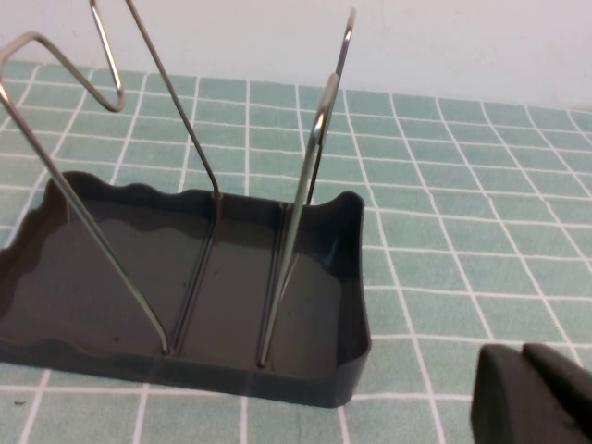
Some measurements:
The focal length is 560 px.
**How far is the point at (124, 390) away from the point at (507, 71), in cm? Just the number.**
50.9

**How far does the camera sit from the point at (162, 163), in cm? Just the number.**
44.1

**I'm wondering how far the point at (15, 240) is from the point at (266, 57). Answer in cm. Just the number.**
32.7

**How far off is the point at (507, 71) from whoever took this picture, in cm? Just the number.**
59.9

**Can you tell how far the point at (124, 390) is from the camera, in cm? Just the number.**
28.5

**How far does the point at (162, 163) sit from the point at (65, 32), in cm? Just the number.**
19.5

